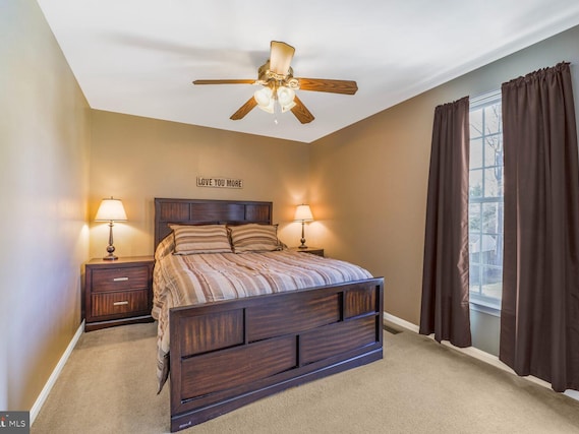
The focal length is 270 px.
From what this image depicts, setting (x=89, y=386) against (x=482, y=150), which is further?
(x=482, y=150)

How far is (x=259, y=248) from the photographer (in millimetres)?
3691

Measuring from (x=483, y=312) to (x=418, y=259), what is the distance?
29.4 inches

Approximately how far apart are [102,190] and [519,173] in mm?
4338

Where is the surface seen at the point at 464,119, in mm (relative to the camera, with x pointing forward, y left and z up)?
(2509, -1582, 884)

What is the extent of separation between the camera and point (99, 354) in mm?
2433

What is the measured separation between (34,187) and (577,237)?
137 inches

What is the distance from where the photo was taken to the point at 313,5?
1.76 meters

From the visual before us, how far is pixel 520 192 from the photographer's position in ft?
6.92

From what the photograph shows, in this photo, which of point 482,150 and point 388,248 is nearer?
point 482,150

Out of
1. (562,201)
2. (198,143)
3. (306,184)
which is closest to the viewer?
(562,201)

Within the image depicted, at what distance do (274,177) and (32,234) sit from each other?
3.34 meters

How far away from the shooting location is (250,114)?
140 inches

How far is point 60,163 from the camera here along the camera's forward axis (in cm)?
216

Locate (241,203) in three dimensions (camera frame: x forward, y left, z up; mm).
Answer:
(4257, 750, 206)

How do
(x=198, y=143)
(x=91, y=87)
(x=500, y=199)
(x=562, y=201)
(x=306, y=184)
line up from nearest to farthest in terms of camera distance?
(x=562, y=201)
(x=500, y=199)
(x=91, y=87)
(x=198, y=143)
(x=306, y=184)

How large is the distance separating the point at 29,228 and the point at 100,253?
2.10m

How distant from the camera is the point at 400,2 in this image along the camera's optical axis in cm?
174

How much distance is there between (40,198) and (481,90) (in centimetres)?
352

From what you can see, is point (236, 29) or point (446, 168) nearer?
point (236, 29)

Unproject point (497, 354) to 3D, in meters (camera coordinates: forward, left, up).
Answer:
(2.32, -1.73, -1.15)

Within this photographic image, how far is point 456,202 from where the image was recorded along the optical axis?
8.31 feet

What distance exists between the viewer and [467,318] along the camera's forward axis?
2.46 metres
